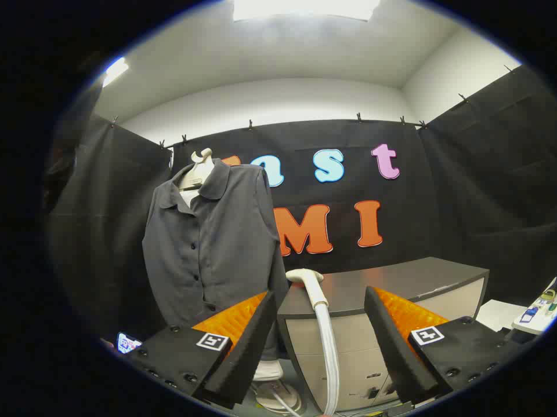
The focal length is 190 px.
(1) The point at (194, 106) and the point at (216, 313): which is further from the camera? Tell me briefly.
Solution: The point at (194, 106), I'd say.
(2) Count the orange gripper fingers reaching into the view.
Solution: There are two orange gripper fingers.
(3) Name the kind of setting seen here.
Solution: An indoor room with black curtains
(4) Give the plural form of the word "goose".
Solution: Geese
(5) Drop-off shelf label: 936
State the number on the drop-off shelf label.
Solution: The drop-off shelf label is 936.
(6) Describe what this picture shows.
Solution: A wide-angle view past two black and orange gripper fingers shows a dark grey button-up shirt on a hanger, a low grey cabinet, and black curtains decorated with colorful letters.
